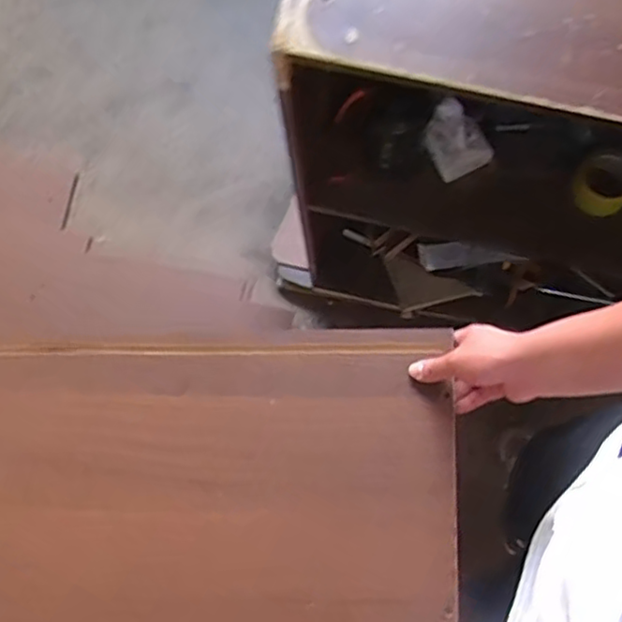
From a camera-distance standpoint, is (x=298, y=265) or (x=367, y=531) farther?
(x=298, y=265)

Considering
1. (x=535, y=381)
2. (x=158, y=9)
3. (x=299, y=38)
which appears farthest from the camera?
(x=158, y=9)

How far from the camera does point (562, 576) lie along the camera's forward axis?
1.369 ft

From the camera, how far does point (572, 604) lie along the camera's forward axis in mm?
383

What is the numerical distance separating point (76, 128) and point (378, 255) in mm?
867

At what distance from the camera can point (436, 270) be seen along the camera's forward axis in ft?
4.816

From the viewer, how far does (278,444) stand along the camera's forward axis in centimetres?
71.7

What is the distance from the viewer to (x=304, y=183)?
1161 mm

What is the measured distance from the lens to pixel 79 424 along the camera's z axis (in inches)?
31.13

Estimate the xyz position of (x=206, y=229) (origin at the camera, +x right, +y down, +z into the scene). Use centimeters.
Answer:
(-24.1, -18.8, 160.1)

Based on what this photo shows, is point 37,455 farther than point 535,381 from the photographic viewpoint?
Yes

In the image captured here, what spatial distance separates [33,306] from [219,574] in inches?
19.97

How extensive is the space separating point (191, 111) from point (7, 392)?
3.762 ft

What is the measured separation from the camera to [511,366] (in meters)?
0.614

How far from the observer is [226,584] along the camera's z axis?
2.369 feet

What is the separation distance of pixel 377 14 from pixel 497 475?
0.972 m

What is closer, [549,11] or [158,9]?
[549,11]

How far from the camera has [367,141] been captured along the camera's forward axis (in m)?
1.126

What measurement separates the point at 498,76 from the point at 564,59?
7.6cm

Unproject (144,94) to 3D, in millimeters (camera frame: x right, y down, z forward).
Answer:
(-433, -568, 1829)

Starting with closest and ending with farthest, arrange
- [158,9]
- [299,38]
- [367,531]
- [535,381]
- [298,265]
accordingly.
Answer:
[535,381]
[367,531]
[299,38]
[298,265]
[158,9]

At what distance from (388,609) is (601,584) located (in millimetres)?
366

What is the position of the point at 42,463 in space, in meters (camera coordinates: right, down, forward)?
(-0.311, 0.180, 0.791)
